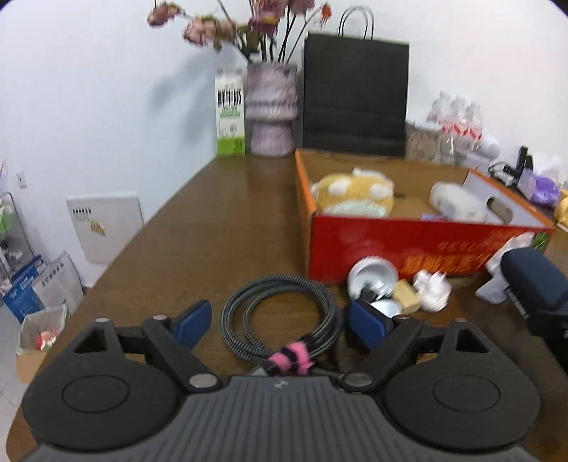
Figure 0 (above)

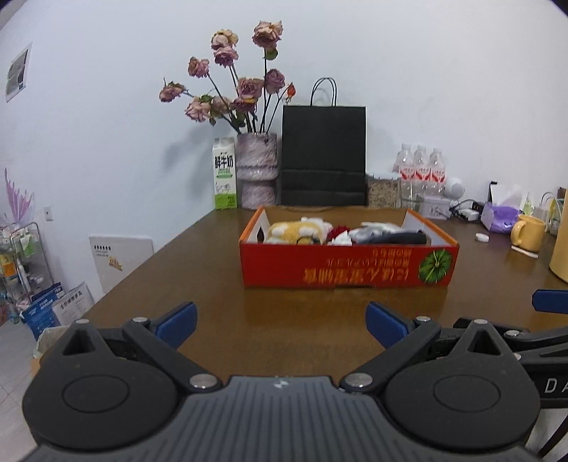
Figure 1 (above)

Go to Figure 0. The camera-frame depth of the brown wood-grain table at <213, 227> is 331 millimeters.
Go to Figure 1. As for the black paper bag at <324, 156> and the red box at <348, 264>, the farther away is the black paper bag.
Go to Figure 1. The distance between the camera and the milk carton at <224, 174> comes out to 825 millimeters.
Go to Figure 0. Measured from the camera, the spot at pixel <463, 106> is 596 millimeters away.
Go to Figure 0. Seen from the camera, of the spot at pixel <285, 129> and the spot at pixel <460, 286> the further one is the spot at pixel <285, 129>.
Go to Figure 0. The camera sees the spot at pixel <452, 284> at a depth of 232 millimeters.
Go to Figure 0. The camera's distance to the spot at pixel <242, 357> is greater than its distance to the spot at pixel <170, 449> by 129 millimeters.
